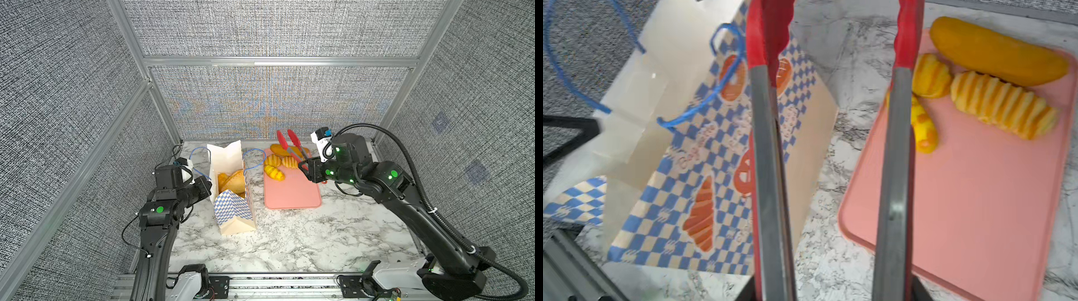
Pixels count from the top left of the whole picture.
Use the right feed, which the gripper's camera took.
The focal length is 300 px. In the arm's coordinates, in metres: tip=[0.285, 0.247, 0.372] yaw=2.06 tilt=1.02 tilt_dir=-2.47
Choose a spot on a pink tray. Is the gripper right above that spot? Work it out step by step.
Pink tray: at (984, 197)
Where the gripper would land: (831, 292)
Offset right in the image ≈ 0.122 m
Offset up in the image ≈ 0.119 m
Image right, in the arm's axes = (cos(yaw), sin(yaw)) = (cos(2.06), sin(2.06)) = (-0.470, 0.883)
Image up, in the arm's axes = (-sin(yaw), cos(yaw)) = (-0.883, -0.470)
Move = offset right * image right + offset up * image up = 0.122 * (-0.470, 0.883) + 0.119 * (-0.883, -0.470) = (-0.162, 0.052) m
Goal = tip + move = (0.285, 0.247) + (-0.162, 0.052) = (0.123, 0.299) m
Length of the move = sqrt((-0.162)^2 + 0.052^2) = 0.170 m
Lined up (within 0.02 m)? 0.170 >= 0.02, so no
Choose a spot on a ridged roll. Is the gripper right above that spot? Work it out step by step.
Ridged roll: at (1003, 106)
Where the gripper would land: (831, 292)
Offset right in the image ≈ 0.168 m
Offset up in the image ≈ 0.227 m
Image right, in the arm's axes = (cos(yaw), sin(yaw)) = (cos(2.06), sin(2.06)) = (-0.470, 0.883)
Image up, in the arm's axes = (-sin(yaw), cos(yaw)) = (-0.883, -0.470)
Move = offset right * image right + offset up * image up = 0.168 * (-0.470, 0.883) + 0.227 * (-0.883, -0.470) = (-0.279, 0.042) m
Goal = tip + move = (0.285, 0.247) + (-0.279, 0.042) = (0.006, 0.289) m
Length of the move = sqrt((-0.279)^2 + 0.042^2) = 0.282 m
Lined up (within 0.02 m)? 0.282 >= 0.02, so no
